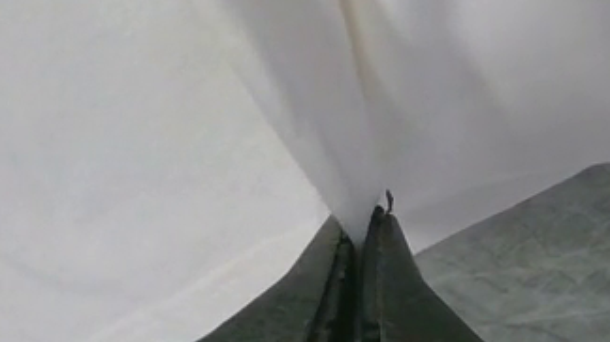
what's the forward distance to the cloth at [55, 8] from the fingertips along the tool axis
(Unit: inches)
About 1.4 in.

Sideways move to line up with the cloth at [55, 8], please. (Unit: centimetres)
Left by 6.3 cm.

